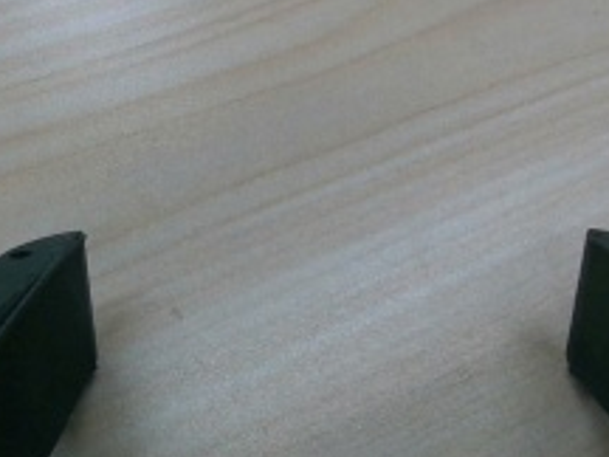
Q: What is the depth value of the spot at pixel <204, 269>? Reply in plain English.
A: It's roughly 0.111 m from the lens.
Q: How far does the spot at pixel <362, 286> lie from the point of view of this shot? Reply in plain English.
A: Roughly 0.111 m.
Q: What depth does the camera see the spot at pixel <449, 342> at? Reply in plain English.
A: About 0.107 m.
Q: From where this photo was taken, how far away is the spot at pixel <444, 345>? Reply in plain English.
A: Around 0.107 m.
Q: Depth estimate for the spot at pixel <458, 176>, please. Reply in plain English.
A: The camera is 0.123 m from the spot at pixel <458, 176>.
